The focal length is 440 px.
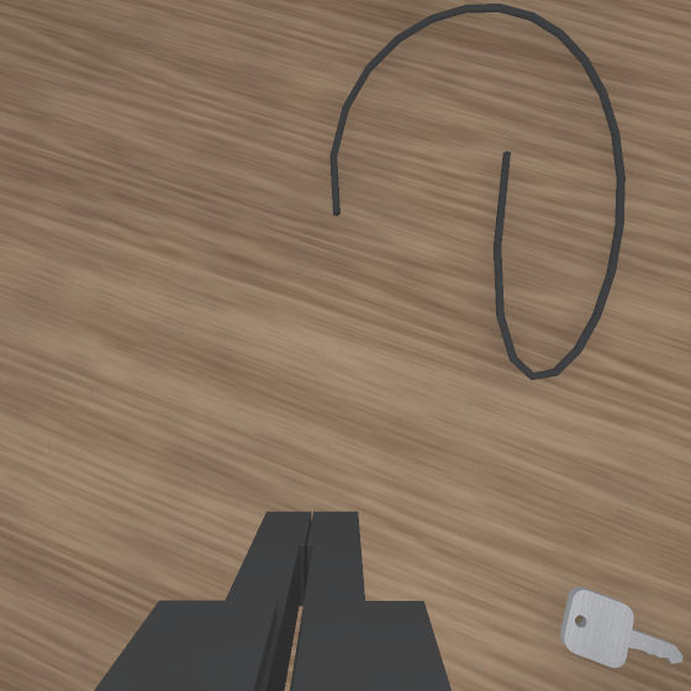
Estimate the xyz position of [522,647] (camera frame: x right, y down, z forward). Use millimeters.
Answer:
(63, 108, 156)

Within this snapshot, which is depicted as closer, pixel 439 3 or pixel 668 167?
pixel 668 167

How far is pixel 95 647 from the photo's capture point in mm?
163

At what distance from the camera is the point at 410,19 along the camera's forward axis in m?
0.21

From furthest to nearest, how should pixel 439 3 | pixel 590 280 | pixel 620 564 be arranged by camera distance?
pixel 439 3 > pixel 590 280 > pixel 620 564

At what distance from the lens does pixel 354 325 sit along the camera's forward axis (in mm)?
182

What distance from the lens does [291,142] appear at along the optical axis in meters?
0.20

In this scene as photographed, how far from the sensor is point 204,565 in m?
0.17

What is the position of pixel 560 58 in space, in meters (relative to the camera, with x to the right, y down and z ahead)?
(0.100, -0.133, 0.202)

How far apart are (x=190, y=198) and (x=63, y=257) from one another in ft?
0.20

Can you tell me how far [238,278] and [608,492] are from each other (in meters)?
0.17

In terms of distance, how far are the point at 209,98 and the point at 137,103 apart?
0.04 meters

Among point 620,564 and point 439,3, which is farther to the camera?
point 439,3

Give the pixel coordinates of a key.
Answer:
[607,631]

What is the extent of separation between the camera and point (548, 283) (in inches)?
7.15

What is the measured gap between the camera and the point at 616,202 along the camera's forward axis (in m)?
0.18

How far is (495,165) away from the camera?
0.19 m

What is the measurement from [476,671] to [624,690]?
0.167 feet
